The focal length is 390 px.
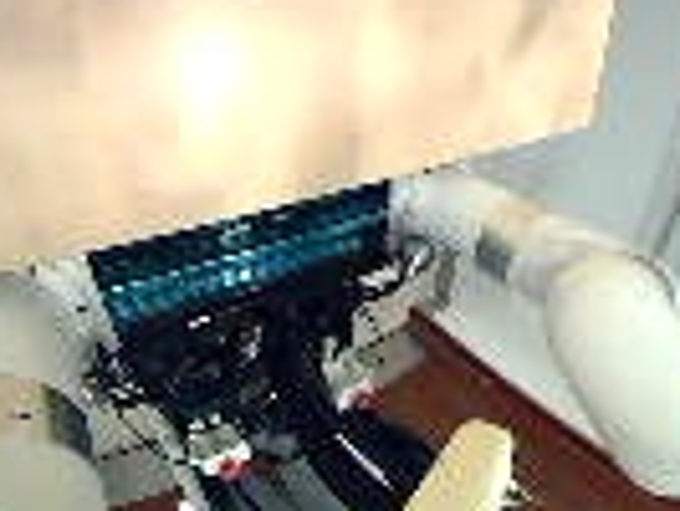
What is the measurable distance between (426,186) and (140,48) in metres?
0.338

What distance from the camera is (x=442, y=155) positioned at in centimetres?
41.1

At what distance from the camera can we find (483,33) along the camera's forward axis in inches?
13.46

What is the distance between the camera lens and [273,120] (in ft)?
0.943

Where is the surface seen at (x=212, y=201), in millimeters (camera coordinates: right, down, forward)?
(-100, -38, 302)

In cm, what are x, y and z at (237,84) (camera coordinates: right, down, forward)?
(-7.7, -11.6, 25.8)

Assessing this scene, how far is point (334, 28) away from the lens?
0.875 ft

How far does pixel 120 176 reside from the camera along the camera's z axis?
0.836ft

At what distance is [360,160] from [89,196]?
22.6 centimetres

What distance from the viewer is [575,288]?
260 mm

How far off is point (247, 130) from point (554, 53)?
1.421 feet

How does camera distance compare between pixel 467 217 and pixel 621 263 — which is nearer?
pixel 621 263

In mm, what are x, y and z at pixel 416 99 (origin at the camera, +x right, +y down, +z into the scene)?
(71, -149, 348)

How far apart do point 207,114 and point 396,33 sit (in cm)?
17.4

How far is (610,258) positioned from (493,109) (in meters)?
0.244

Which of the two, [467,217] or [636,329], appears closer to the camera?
[636,329]

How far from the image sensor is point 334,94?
0.301 m

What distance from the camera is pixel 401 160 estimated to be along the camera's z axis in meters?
0.382

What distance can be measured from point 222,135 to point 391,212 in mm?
250

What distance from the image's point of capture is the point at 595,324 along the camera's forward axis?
0.776 ft
